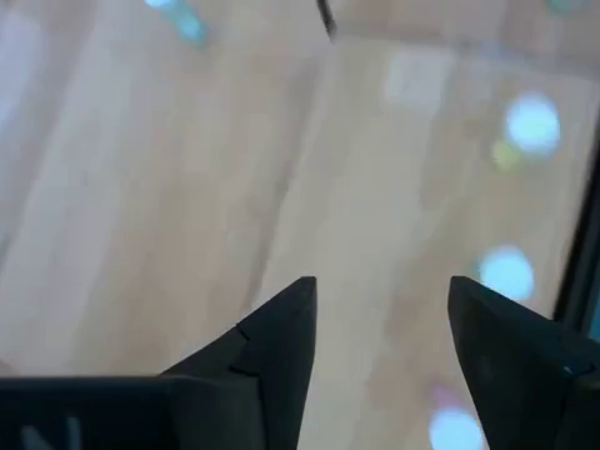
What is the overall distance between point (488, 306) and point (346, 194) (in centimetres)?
21.6

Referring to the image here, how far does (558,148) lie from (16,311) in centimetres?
48.1

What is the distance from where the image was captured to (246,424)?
0.183 ft

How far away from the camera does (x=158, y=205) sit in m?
0.38

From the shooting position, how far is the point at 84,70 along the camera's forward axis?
419 mm

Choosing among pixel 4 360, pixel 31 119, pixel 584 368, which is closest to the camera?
pixel 584 368

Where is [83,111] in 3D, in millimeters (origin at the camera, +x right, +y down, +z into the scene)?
(-208, -109, 414)

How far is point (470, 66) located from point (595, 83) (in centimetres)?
8.6

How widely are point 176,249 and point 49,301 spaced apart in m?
0.13

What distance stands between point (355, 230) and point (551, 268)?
134mm

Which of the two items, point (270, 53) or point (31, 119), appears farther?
point (31, 119)

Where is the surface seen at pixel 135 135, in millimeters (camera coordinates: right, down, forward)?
(-152, -83, 396)

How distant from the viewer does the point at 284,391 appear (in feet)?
0.25

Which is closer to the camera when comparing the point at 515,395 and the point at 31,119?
the point at 515,395

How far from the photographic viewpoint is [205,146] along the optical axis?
14.86 inches

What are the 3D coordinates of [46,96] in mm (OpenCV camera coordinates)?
(-248, -126, 426)

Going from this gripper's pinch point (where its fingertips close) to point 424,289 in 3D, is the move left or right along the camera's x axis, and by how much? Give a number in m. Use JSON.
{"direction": "right", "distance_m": 0.064}

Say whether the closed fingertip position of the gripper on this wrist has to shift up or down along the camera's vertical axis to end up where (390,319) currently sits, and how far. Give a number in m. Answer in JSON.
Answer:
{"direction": "down", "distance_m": 0.045}

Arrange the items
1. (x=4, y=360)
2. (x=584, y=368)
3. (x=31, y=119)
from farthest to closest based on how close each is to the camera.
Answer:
(x=31, y=119)
(x=4, y=360)
(x=584, y=368)

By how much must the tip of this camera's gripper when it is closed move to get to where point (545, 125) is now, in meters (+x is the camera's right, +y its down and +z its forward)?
(0.110, -0.074, 0.097)

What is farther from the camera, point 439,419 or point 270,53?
point 270,53

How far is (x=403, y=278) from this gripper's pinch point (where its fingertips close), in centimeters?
17.7

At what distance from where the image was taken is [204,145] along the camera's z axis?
37.8 centimetres

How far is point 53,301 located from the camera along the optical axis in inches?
15.59

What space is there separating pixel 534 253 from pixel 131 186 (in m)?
0.34

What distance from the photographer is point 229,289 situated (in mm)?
355

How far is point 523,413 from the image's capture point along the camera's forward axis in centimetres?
6.6
